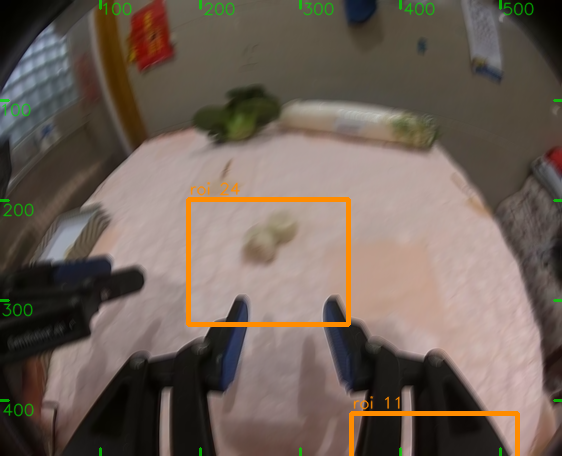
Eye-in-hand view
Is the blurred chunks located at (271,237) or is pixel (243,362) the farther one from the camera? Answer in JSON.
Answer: {"result": "blurred chunks located at (271,237)"}
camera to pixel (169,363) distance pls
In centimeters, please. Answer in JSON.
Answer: {"result_cm": 6.6}
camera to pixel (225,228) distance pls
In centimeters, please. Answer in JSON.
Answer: {"result_cm": 24.0}
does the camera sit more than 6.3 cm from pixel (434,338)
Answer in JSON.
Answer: {"result": true}
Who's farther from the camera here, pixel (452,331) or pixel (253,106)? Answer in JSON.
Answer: {"result": "pixel (253,106)"}
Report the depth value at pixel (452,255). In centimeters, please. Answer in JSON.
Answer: {"result_cm": 17.4}
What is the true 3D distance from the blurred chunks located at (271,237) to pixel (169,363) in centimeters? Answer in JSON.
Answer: {"result_cm": 14.4}
